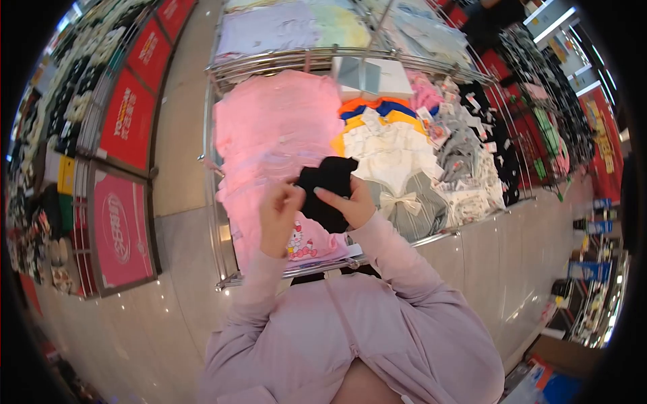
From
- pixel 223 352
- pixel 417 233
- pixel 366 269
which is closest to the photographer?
pixel 223 352

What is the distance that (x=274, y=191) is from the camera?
12.61 inches

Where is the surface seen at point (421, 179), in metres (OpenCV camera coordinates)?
(0.350, -0.083, 0.673)

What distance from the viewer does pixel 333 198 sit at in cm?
31.3

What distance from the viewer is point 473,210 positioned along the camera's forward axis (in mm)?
662

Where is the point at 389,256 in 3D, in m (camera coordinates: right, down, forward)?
(0.109, 0.087, 0.319)

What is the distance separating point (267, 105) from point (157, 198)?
1.349m

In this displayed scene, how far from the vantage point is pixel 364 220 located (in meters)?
0.306

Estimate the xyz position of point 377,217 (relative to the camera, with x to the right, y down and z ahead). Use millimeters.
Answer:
(85, 22, 313)

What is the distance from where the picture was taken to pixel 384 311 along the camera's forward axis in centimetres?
27.9

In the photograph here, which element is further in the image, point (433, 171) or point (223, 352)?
point (433, 171)

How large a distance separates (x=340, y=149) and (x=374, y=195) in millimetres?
184

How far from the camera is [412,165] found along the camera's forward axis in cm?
67.6

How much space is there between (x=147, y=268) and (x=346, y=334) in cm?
149.4

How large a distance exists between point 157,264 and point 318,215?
156.4cm

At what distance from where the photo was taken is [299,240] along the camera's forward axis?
63.3 cm

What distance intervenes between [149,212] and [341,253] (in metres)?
1.451

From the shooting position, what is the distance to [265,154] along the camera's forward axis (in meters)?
0.628

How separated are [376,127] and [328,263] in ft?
1.591

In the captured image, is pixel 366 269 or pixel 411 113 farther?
pixel 411 113

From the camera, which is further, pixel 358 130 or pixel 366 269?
pixel 358 130

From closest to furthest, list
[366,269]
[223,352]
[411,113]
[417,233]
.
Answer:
[223,352] < [366,269] < [417,233] < [411,113]

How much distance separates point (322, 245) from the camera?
1.988 ft
